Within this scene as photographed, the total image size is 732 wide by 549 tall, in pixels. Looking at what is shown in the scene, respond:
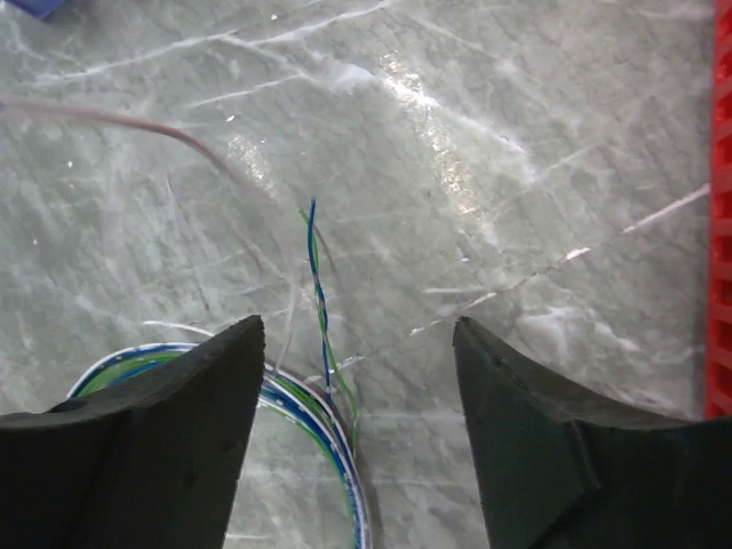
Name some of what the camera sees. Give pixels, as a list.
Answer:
- teal-green ring (309, 410)

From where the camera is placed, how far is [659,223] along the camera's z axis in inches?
6.88

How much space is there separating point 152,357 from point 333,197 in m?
0.12

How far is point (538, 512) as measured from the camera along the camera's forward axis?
0.242 feet

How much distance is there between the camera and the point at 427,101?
192mm

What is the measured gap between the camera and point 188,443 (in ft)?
0.29

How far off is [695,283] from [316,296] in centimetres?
15.3

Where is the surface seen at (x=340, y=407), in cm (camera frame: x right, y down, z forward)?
(-1.5, 6.0, 19.9)

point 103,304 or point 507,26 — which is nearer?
point 507,26

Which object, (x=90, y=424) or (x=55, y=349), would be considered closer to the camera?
(x=90, y=424)

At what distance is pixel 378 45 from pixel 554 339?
0.15m

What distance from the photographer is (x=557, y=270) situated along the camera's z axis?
18.2cm

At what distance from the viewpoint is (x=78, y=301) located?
0.737 ft

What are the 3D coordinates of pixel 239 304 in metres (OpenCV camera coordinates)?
(-0.062, 0.015, 0.208)

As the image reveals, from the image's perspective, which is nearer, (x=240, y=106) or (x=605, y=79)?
(x=605, y=79)

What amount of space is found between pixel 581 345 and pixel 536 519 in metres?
0.12

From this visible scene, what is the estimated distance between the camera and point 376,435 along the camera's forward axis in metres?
0.20

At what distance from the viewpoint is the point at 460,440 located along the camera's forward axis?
18.9cm
